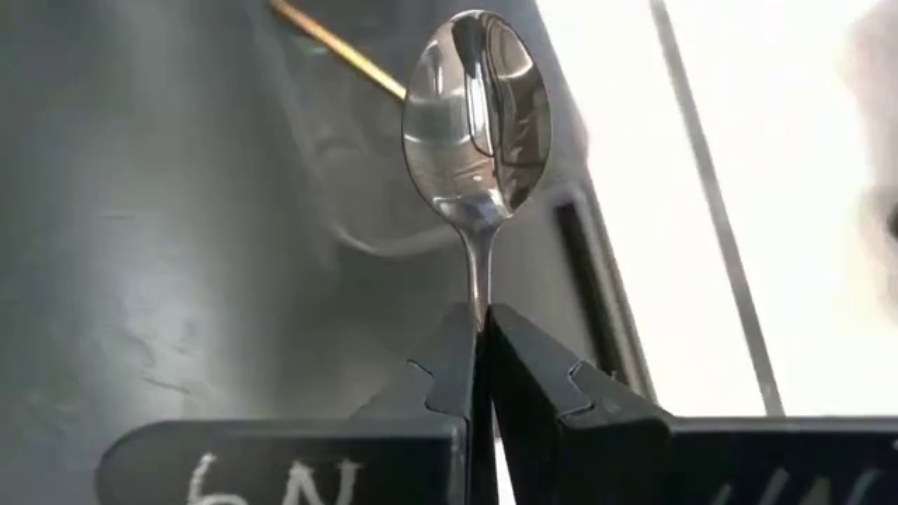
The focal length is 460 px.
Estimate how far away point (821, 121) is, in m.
0.422
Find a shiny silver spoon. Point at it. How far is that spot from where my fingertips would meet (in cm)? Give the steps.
Where the fingertips would meet: pixel (490, 327), depth ~ 10.9 cm
Shiny silver spoon: pixel (476, 118), depth ~ 10.6 cm
Forward = object depth - fingertip depth = 10.6 - 10.9 = -0.3 cm
Right of the fingertips ~ -0.4 cm
Down from the fingertips ~ -4.9 cm
Straight-line distance = sqrt(forward**2 + right**2 + down**2) = sqrt((-0.3)**2 + (-0.4)**2 + (-4.9)**2) = 4.9 cm
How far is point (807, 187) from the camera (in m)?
0.403
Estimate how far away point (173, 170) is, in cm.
24.8
